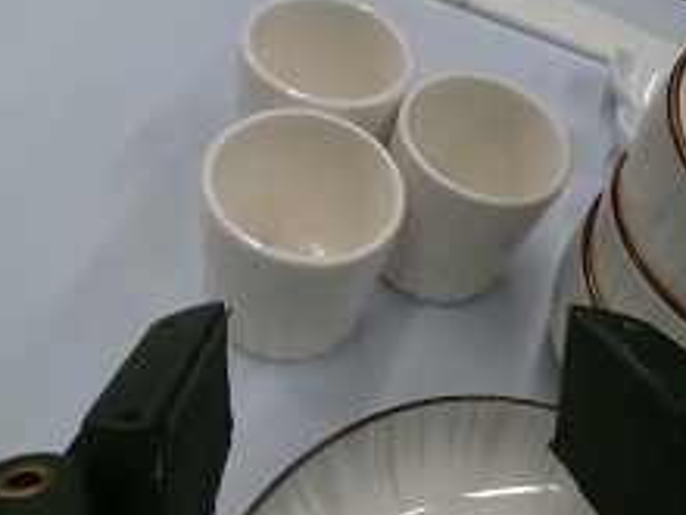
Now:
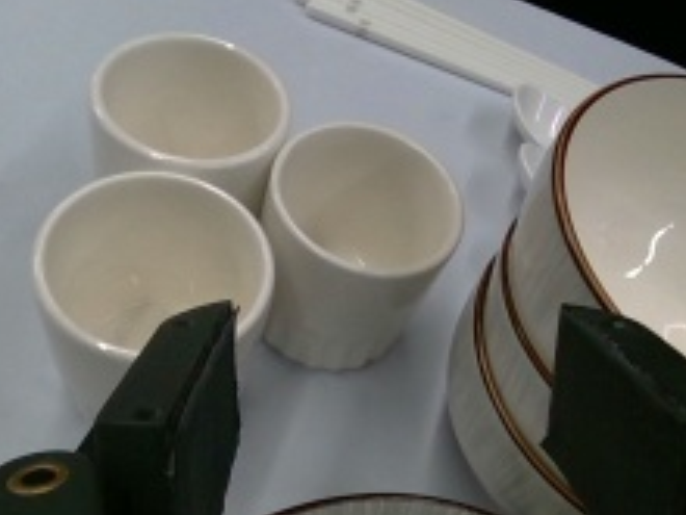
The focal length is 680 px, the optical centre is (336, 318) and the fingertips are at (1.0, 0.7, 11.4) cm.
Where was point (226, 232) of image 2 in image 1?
[360, 163]
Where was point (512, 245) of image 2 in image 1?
[621, 178]
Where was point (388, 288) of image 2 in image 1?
[502, 219]
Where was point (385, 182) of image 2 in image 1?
[498, 128]
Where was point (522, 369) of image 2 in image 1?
[631, 281]
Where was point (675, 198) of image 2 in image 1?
out of view
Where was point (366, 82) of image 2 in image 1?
[468, 48]
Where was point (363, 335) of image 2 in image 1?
[475, 263]
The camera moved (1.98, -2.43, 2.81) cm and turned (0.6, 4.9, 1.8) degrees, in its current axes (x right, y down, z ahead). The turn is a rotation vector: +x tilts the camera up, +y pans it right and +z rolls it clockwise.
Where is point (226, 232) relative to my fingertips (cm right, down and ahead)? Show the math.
In image 1: (360, 163)
Lens distortion: small
Without the rotation = (360, 163) rotated by (-0.6, -4.9, -1.8) degrees = (297, 171)
Parallax in x = 297 - 226 = 71 px
Pixels from centre = 297 - 336 = -39 px
Depth = (focal length × move right - pixels from centre × move ahead) / parallax = (680 × 1.98 - (-39) × 2.81) / 71 = (1346.4 - (-109.59)) / 71 = 1455.99 / 71 = 20.5 cm
Right of the camera = (x - centre x) × depth / focal length = (226 - 336) × 20.5 / 680 = -3.3 cm
Down from the camera = (y - centre y) × depth / focal length = (232 - 318) × 20.5 / 680 = -2.6 cm
Offset = (right, down, depth) - fingertips = (-3.3, -2.6, 20.5) - (1.0, 0.7, 11.4) = (-4.3, -3.3, 9.1) cm
If I closed now, would that point be between the fingertips? no
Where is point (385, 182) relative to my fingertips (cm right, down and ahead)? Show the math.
In image 1: (498, 128)
Lens distortion: small
Without the rotation = (498, 128) rotated by (-0.6, -4.9, -1.8) degrees = (431, 135)
Parallax in y = 135 - 182 = -47 px
Pixels from centre = 135 - 318 = -183 px
Depth = (focal length × move down - pixels from centre × move ahead) / parallax = (680 × (-2.43) - (-183) × 2.81) / (-47) = (-1652.4 - (-514.23)) / (-47) = -1138.17 / (-47) = 24.2 cm
Right of the camera = (x - centre x) × depth / focal length = (385 - 336) × 24.2 / 680 = 1.7 cm
Down from the camera = (y - centre y) × depth / focal length = (182 - 318) × 24.2 / 680 = -4.8 cm
Offset = (right, down, depth) - fingertips = (1.7, -4.8, 24.2) - (1.0, 0.7, 11.4) = (0.7, -5.5, 12.8) cm
If I closed now, would that point be between the fingertips? no
